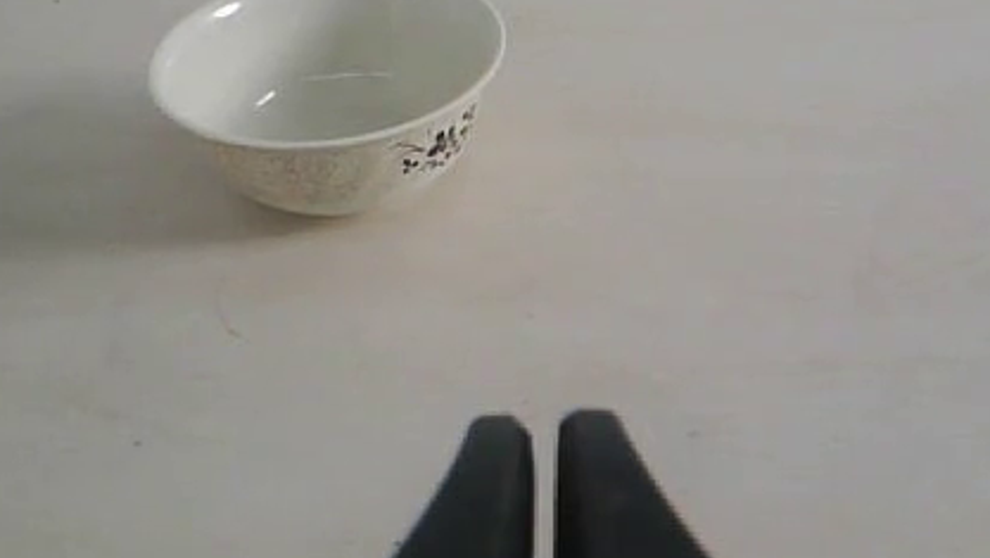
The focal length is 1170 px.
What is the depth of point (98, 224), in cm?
42.6
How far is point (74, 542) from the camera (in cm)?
31.4
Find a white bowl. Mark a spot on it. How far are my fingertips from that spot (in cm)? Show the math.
Where the fingertips would meet: pixel (544, 495), depth ~ 12.0 cm
White bowl: pixel (328, 89), depth ~ 47.2 cm
Forward = object depth - fingertip depth = 47.2 - 12.0 = 35.2 cm
Right of the fingertips ~ -8.9 cm
Down from the fingertips ~ -7.1 cm
Straight-line distance = sqrt(forward**2 + right**2 + down**2) = sqrt(35.2**2 + (-8.9)**2 + (-7.1)**2) = 37.0 cm
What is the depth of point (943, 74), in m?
0.500
